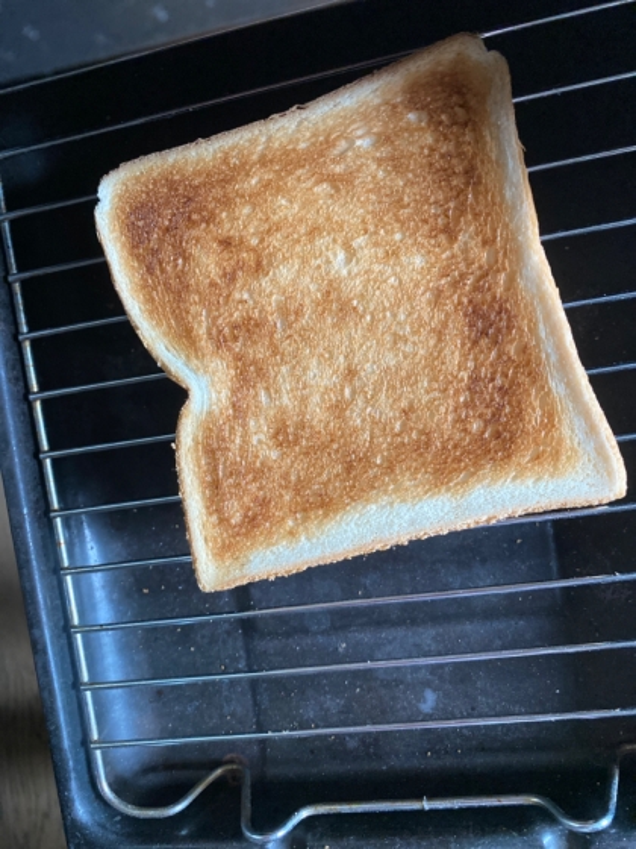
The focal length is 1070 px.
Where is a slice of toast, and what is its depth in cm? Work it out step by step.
Pixel: (359, 322)
Edges: (309, 108), (405, 540)
Size in pixels = sqrt((405 - 309)**2 + (540 - 108)**2) = 443 px
Real size ~ 11.8 cm
Distance = focal length * real size / size in pixels = 1070 * 11.8 / 443 = 28.5 cm
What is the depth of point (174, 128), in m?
0.32
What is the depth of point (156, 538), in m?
0.33
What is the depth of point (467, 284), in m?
0.28
